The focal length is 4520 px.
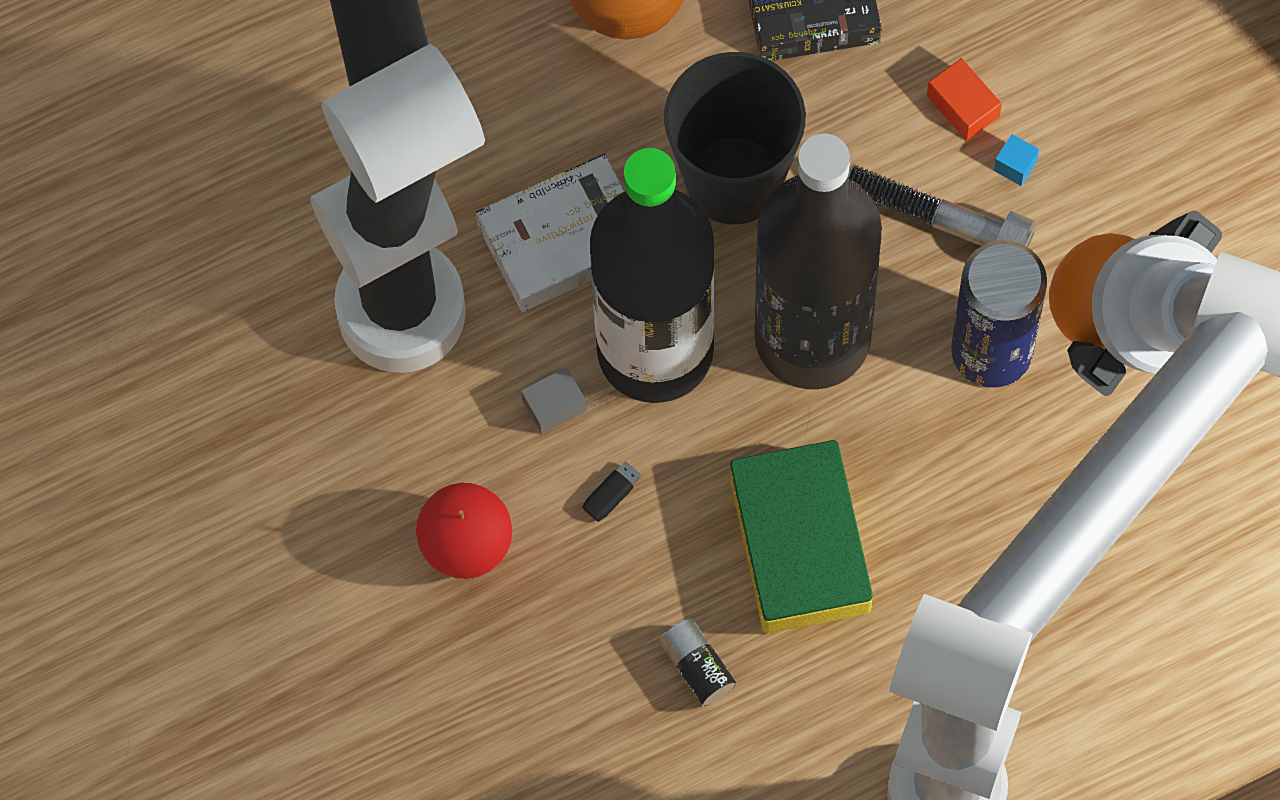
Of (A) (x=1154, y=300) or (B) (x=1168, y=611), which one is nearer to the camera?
(A) (x=1154, y=300)

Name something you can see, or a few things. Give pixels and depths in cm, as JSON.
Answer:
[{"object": "battery", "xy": [697, 662], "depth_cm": 283.2}, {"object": "block", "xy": [554, 400], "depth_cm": 289.7}]

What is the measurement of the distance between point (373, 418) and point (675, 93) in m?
0.287

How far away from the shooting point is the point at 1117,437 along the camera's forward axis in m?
2.476

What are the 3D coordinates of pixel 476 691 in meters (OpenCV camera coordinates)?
(-0.103, 0.184, 2.854)

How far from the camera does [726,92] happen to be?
9.582 feet

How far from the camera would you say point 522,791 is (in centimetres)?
283.2

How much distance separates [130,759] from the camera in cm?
284.3

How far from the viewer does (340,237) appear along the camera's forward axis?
8.987 ft

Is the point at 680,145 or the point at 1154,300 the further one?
the point at 680,145

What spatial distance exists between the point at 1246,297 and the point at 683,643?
0.486 m

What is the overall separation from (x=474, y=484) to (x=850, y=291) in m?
0.279

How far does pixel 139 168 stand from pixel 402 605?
1.149 feet

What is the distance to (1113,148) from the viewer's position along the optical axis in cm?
297.1

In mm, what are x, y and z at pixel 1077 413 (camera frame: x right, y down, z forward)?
(282, 9, 2910)

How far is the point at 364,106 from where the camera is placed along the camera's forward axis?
8.124 ft

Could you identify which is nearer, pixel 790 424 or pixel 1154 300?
pixel 1154 300

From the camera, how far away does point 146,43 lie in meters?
3.006
